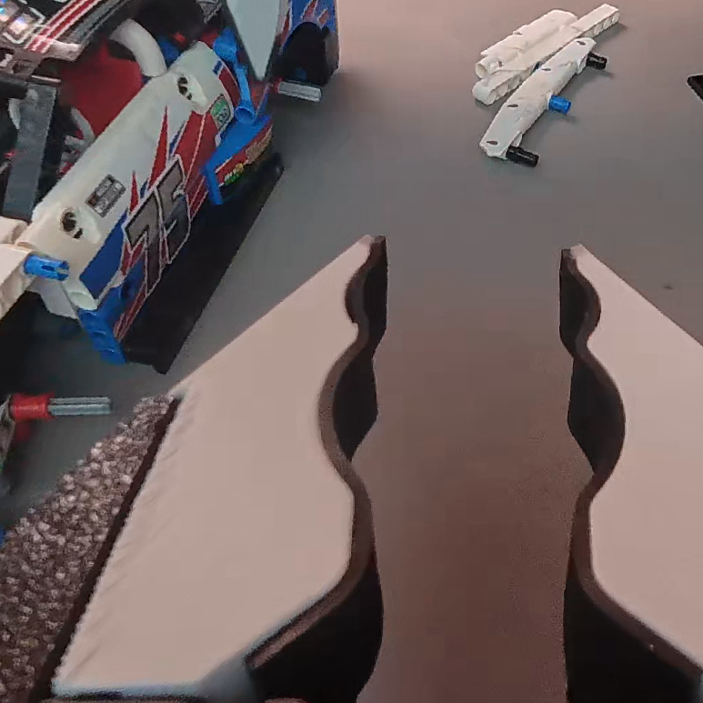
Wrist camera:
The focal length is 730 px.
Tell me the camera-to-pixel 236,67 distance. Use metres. Approx. 0.250 m
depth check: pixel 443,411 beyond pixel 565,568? Yes
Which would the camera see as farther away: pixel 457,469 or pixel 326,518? Pixel 457,469
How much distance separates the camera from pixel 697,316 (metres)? Approx. 0.226 m
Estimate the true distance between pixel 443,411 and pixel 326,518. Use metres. Approx. 0.135 m
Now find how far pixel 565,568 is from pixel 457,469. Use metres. Approx. 0.039 m
